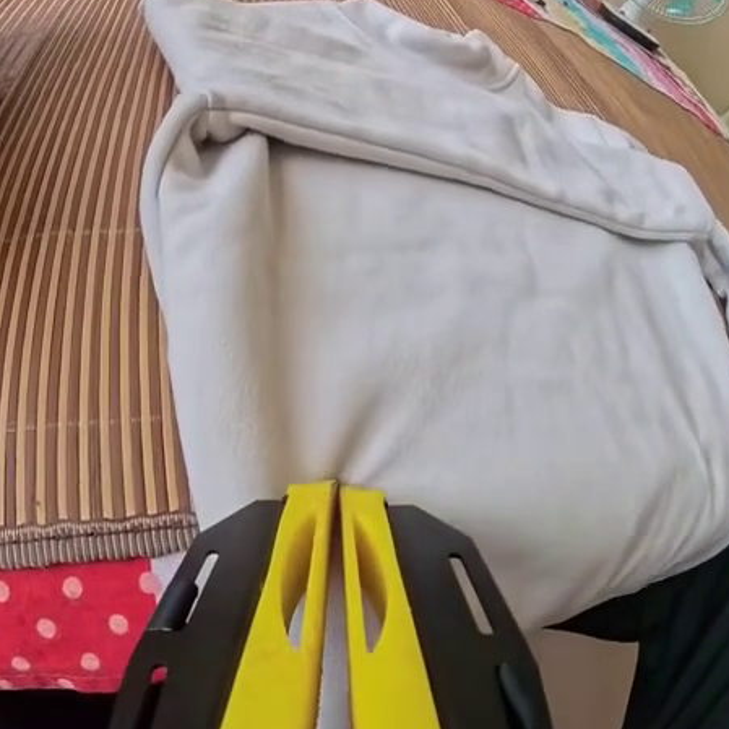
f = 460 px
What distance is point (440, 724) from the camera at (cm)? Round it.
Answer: 6 centimetres.
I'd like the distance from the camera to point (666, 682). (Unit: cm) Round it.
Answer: 32 centimetres.
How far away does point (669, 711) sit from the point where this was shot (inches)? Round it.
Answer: 12 inches.
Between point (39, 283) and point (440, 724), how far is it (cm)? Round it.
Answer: 23 centimetres.
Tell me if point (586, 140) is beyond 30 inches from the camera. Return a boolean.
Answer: False
